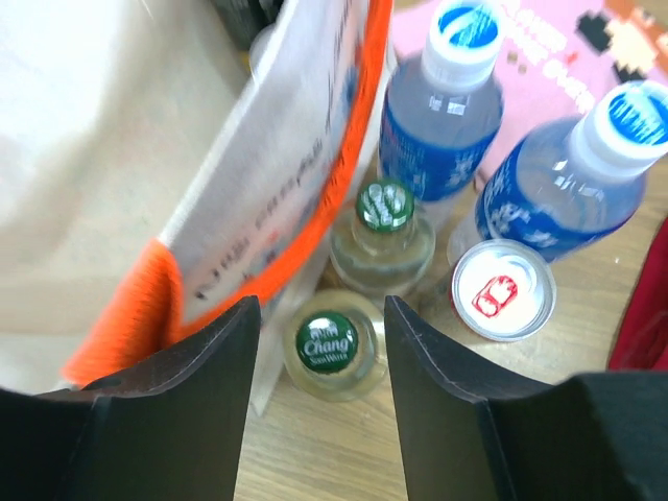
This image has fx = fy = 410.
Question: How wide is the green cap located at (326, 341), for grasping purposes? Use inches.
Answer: 1.0 in

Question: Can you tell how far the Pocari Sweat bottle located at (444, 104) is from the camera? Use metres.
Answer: 0.186 m

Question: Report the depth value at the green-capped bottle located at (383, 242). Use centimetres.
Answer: 20.1 cm

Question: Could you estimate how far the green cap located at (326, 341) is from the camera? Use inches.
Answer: 6.9 in

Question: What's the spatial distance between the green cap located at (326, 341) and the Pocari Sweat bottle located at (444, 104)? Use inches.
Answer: 4.7 in

